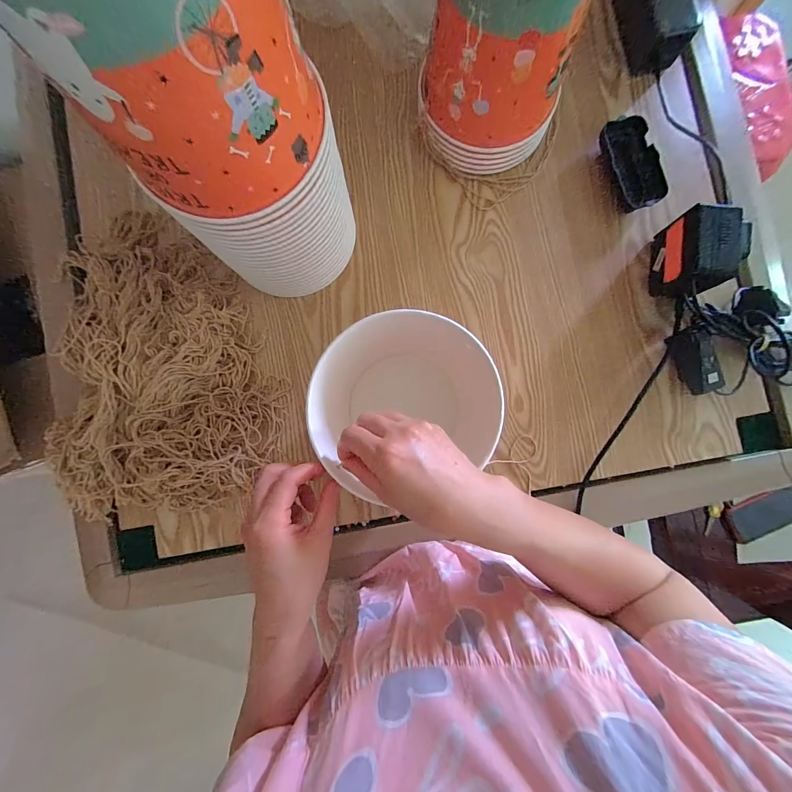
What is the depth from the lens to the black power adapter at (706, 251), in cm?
38.1
